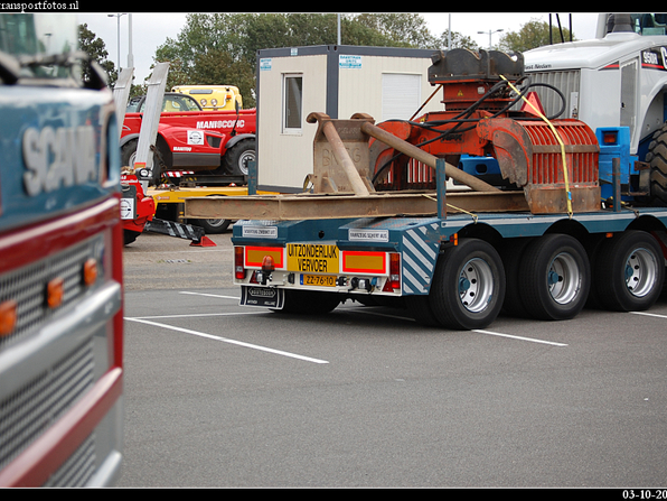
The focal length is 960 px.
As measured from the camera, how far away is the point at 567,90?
1295cm

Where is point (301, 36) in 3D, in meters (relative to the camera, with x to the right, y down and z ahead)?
(-2.12, -14.23, 63.67)

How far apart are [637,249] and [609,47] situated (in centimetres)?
287

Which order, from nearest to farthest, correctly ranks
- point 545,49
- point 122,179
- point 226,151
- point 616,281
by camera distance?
1. point 616,281
2. point 545,49
3. point 122,179
4. point 226,151

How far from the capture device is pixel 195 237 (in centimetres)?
1796

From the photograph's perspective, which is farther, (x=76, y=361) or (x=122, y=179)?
(x=122, y=179)

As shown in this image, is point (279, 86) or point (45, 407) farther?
point (279, 86)

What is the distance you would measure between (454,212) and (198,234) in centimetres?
833

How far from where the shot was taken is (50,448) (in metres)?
2.60

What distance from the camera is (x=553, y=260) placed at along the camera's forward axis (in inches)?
435

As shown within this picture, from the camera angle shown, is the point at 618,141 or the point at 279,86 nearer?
the point at 618,141

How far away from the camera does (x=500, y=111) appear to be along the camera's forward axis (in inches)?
451

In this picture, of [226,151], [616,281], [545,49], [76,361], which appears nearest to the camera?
[76,361]

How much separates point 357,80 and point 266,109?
225 centimetres

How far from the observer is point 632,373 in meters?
7.99

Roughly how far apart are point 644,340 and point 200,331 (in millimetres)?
4558

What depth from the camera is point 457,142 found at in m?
11.4

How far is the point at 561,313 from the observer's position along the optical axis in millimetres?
10936

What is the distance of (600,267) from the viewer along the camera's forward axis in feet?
38.7

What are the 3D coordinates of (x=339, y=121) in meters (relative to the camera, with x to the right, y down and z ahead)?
(0.07, -1.56, 11.60)

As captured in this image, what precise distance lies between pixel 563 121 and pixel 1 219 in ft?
33.7

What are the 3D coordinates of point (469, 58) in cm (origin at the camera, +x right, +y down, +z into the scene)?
(165, -232, 1159)

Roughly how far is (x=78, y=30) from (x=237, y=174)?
2269 centimetres
